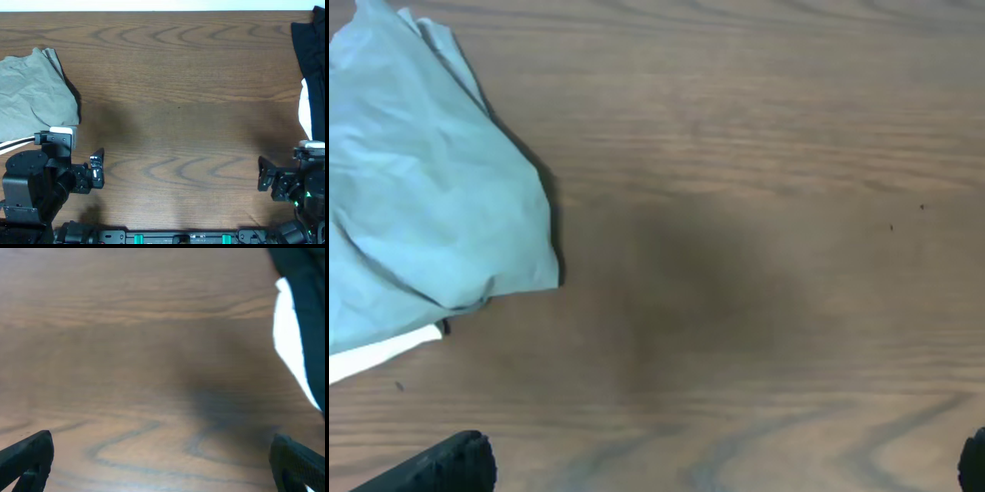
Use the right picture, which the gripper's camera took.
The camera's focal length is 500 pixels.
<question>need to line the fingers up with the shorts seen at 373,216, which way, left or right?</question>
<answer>left</answer>
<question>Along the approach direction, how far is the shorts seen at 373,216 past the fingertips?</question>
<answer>roughly 0.229 m</answer>
